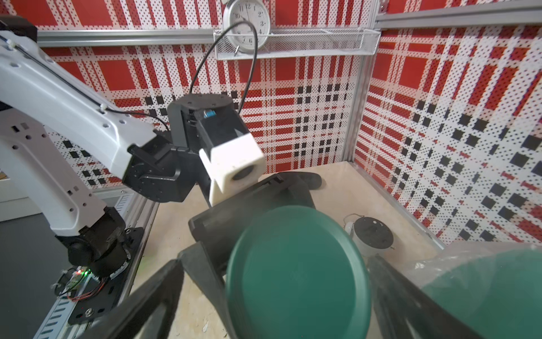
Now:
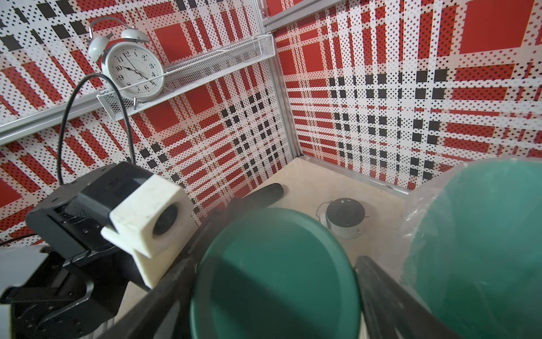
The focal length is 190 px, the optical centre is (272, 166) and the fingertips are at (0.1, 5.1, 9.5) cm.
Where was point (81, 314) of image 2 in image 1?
[165, 187]
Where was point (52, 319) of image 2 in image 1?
[149, 179]
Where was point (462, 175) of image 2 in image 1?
[523, 253]
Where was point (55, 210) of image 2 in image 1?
[189, 110]
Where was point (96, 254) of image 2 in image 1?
[192, 153]
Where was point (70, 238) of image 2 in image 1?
[183, 133]
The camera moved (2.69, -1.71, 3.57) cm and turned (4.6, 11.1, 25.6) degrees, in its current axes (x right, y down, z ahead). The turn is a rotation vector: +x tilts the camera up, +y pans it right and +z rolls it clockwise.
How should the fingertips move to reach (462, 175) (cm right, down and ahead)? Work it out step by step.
In image 1: (523, 253)
Lens distortion: small, but non-square pixels can throw off triangulation
Estimated depth: about 18.3 cm
Right of the camera = (x - centre x) * depth / focal length = (462 - 272) * 18.3 / 190 = 18.3 cm
Down from the camera = (y - centre y) * depth / focal length = (175 - 166) * 18.3 / 190 = 0.9 cm
Offset = (right, down, depth) - fingertips = (18.3, 0.9, 18.3) - (0.1, 5.1, 9.5) = (18.2, -4.2, 8.8) cm
If I closed now, would that point be between the fingertips? no
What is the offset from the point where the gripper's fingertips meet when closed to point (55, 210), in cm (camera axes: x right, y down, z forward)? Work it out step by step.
In image 1: (189, 110)
Lens distortion: small
With the camera's turn undone = (189, 110) rotated by (-4.6, -11.1, -25.6) degrees = (128, 174)
Disparity in x = 128 - 55 = 73 px
Pixels from centre = 128 - 272 = -144 px
Depth = (focal length * move right - pixels from centre * move ahead) / disparity = (190 * 2.69 - (-144) * 3.57) / 73 = (511.1 - (-514.08)) / 73 = 1025.18 / 73 = 14.0 cm
Right of the camera: about -16.1 cm
Down from the camera: about 3.0 cm
Offset = (right, down, depth) - fingertips = (-16.1, 3.0, 14.0) - (0.1, 5.1, 9.5) = (-16.2, -2.1, 4.5) cm
If I closed now, would that point be between the fingertips? no
